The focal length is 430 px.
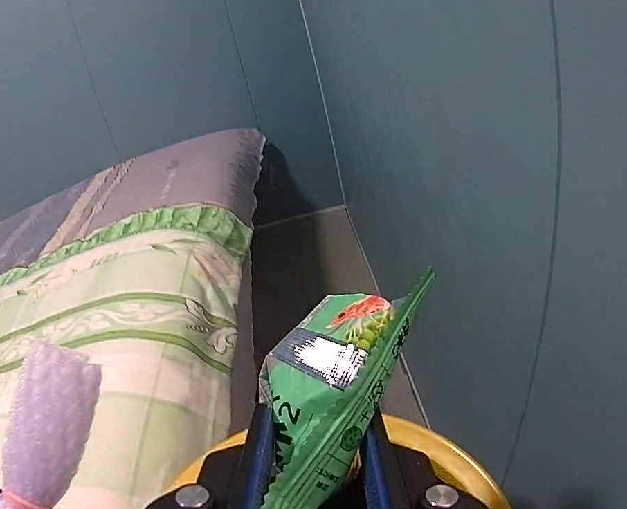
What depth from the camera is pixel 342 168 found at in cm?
161.4

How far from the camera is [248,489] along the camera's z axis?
0.262ft

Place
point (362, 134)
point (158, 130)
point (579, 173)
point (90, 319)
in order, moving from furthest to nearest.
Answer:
point (158, 130) → point (362, 134) → point (90, 319) → point (579, 173)

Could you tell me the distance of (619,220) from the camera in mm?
171

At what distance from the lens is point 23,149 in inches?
60.01

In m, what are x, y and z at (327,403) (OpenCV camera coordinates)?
(0.004, 0.038, 0.105)

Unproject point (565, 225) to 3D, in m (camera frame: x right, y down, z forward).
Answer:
(0.152, -0.022, 0.225)

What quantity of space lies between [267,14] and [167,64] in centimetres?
42.1

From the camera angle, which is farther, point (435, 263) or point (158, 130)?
point (158, 130)

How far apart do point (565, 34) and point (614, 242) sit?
0.111 meters

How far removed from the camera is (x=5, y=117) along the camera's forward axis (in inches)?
56.49

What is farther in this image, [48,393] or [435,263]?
[435,263]

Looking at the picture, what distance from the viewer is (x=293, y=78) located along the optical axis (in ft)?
5.097

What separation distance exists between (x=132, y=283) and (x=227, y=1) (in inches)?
49.35

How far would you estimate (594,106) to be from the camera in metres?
0.168

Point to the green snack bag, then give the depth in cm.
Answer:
[342, 384], 10.6 cm

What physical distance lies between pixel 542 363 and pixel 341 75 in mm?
892

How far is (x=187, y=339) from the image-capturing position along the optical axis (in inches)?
20.64
